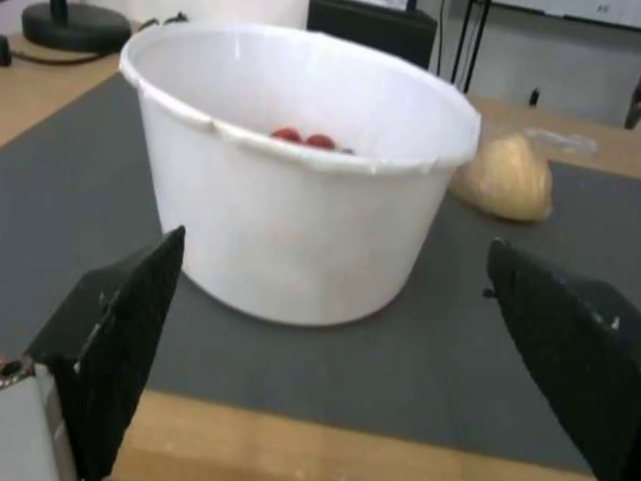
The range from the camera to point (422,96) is thirty-one centimetres.
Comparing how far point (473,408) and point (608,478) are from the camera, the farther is point (473,408).
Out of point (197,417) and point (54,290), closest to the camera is point (197,417).
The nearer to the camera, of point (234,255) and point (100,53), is point (234,255).
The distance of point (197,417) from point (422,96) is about twenty-four centimetres.
